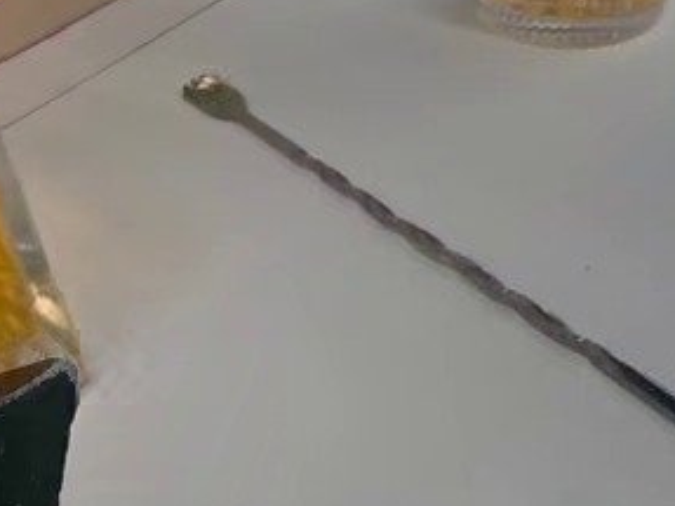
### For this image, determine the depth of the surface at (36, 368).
9.6 centimeters

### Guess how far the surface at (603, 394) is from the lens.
21.0 centimeters

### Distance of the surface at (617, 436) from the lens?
20.0 centimeters

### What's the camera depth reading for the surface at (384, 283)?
24.7 centimeters

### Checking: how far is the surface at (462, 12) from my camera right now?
36.3 centimeters

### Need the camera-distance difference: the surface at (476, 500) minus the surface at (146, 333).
-5.0 centimeters

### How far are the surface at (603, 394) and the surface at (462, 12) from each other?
19.8 centimeters

